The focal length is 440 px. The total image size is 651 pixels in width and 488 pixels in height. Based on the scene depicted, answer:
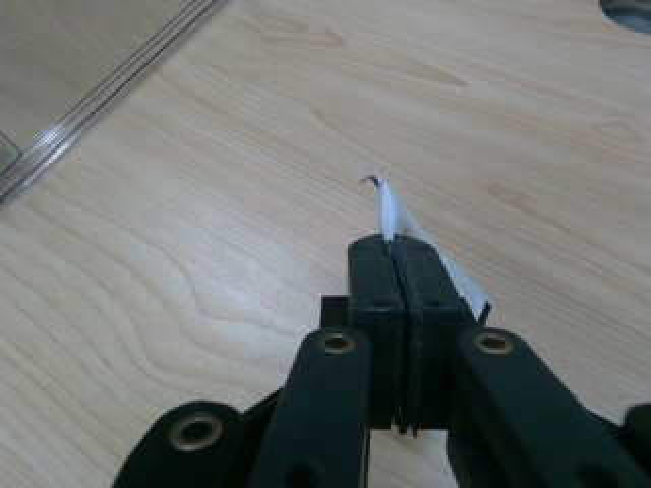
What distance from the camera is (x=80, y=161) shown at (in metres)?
0.219

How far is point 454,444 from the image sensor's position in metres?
0.072

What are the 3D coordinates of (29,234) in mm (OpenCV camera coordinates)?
(-130, -4, 201)

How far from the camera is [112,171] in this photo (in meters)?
0.214

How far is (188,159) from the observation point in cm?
21.2

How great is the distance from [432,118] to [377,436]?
0.470 feet

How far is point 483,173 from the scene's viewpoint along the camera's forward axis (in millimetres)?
190

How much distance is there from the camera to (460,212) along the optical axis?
0.182 m

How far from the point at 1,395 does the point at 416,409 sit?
161 mm

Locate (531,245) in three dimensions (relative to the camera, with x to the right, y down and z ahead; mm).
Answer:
(82, 0, 171)

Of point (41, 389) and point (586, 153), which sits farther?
point (586, 153)

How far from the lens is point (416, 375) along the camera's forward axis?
0.264 ft

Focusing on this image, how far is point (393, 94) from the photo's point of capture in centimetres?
21.9

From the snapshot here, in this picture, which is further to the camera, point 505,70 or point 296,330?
point 505,70

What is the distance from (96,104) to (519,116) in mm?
215

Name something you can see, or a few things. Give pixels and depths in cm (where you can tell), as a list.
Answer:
- table (580, 173): 18.5 cm
- white packet (395, 214)

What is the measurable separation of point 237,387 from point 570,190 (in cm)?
15.6

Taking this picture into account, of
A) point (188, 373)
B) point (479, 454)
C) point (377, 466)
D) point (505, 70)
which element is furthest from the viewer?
point (505, 70)
